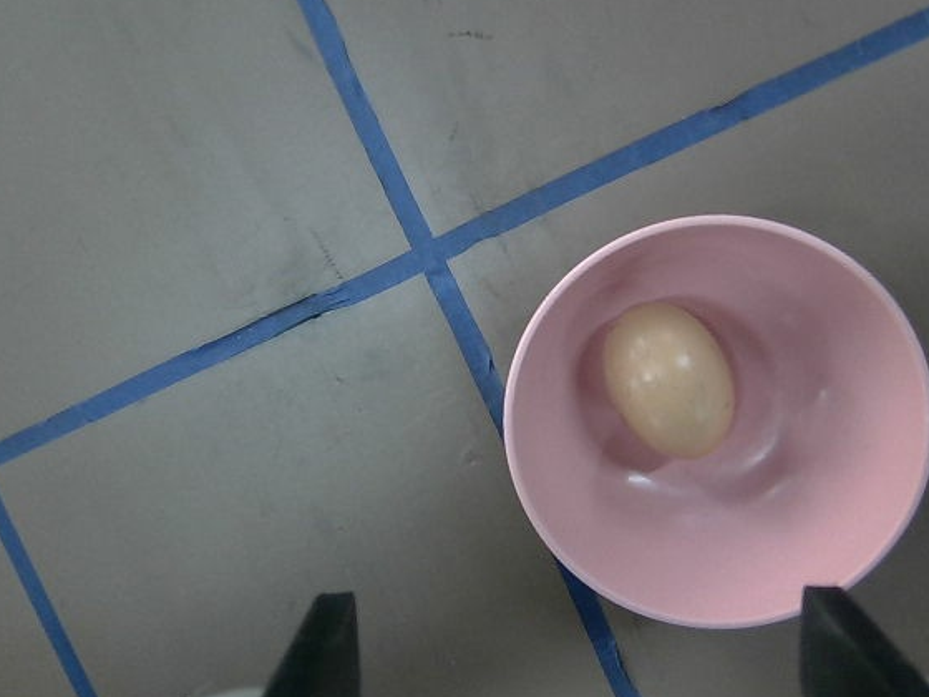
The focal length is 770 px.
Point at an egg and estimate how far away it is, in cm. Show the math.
Position in the image: (669, 382)
Endpoints: (623, 313), (715, 445)
Size in the image = √((715 - 623)² + (445 - 313)²) = 161 px
Real size ≈ 5.7 cm
Distance = focal length × real size / size in the image = 770 × 5.7 / 161 = 27.3 cm
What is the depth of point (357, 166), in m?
0.309
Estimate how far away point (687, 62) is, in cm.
28.6
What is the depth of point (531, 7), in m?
0.292
